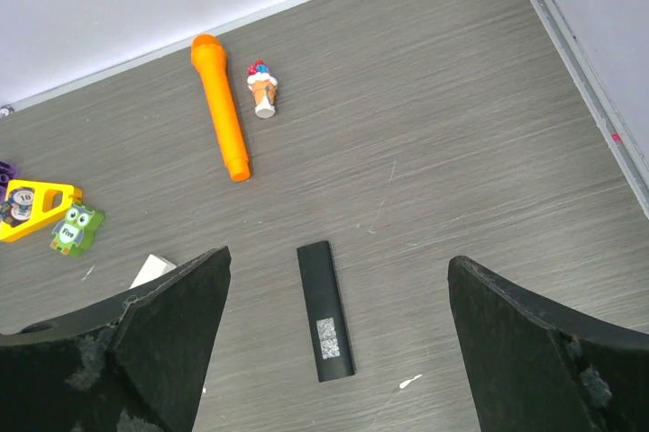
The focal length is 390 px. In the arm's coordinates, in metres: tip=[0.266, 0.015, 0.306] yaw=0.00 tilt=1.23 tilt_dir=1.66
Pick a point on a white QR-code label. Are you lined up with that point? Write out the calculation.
White QR-code label: pixel (324, 324)
Going straight down, the gripper lands at: (407, 322)
Error right in the picture ≈ -0.088 m
Error up in the picture ≈ -0.002 m
Picture right, in the arm's axes = (cos(yaw), sin(yaw)) = (cos(0.00), sin(0.00)) = (1.000, 0.000)
Picture up, in the arm's axes = (-sin(yaw), cos(yaw)) = (0.000, 1.000)
Move = error right · picture right + error up · picture up = -0.088 · (1.000, 0.000) + (-0.002) · (0.000, 1.000) = (-0.088, -0.002) m
Target = tip + move = (0.266, 0.015) + (-0.088, -0.002) = (0.178, 0.013) m
Length of the move = √((-0.088)² + (-0.002)²) = 0.088 m
Lined up (within 0.02 m)? 0.088 ≥ 0.02, so no
